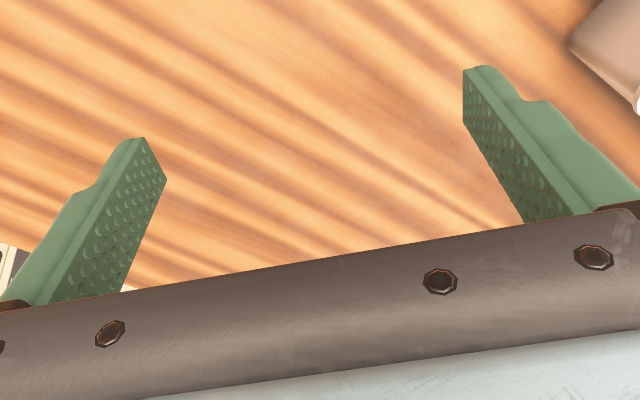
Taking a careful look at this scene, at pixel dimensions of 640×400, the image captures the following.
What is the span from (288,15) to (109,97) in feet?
0.46

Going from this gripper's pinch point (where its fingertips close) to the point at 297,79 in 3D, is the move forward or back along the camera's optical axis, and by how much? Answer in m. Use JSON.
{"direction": "forward", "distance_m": 0.144}

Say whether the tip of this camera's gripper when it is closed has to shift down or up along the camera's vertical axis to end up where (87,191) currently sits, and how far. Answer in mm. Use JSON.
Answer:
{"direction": "down", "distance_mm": 23}

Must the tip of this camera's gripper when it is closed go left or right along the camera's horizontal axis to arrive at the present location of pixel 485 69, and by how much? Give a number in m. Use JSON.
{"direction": "right", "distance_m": 0.058}

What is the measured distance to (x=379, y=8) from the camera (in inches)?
10.51

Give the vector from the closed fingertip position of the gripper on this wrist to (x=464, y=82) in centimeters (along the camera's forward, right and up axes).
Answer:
(-1.2, 5.3, 1.3)

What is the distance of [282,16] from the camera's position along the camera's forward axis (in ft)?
0.88

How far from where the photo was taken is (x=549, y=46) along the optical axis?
0.28m

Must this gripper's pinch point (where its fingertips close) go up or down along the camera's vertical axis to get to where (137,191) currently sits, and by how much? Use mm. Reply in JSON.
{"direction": "down", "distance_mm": 23}

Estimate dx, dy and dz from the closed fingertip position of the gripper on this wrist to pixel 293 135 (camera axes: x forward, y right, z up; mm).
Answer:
(171, -14, 24)

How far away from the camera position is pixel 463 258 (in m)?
0.06

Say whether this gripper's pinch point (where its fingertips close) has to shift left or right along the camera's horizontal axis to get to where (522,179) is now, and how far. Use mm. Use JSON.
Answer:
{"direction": "right", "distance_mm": 55}

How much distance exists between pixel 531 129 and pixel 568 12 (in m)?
0.23

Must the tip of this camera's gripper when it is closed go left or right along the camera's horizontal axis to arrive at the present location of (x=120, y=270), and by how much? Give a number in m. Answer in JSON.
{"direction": "left", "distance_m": 0.052}

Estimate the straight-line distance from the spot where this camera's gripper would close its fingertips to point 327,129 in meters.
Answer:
0.17

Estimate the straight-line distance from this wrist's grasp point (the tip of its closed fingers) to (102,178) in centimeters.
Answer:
6.7

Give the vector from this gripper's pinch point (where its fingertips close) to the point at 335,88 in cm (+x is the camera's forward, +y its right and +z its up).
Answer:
(14.9, 1.7, 5.4)

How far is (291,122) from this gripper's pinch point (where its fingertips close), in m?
0.17

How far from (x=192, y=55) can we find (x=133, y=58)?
1.55 inches

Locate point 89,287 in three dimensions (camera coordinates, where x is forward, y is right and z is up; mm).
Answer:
(108, -59, -22)
